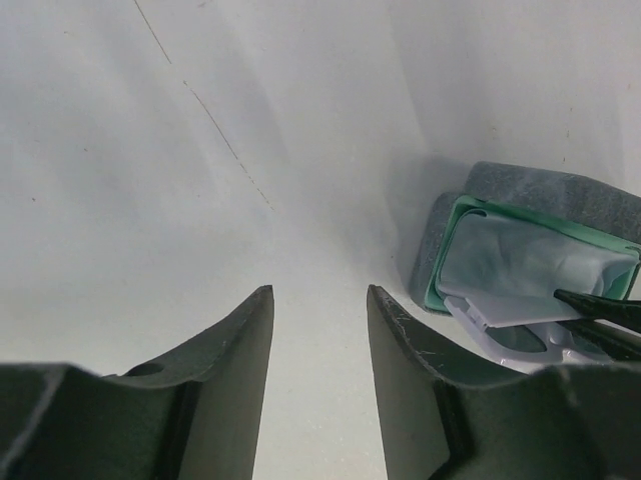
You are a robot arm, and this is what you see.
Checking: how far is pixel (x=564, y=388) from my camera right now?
3.5 cm
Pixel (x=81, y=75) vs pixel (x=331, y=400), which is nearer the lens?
pixel (x=81, y=75)
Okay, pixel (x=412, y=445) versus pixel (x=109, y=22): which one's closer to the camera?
pixel (x=412, y=445)
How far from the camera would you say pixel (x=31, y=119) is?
14.6 cm
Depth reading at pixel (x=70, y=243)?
15.8 cm
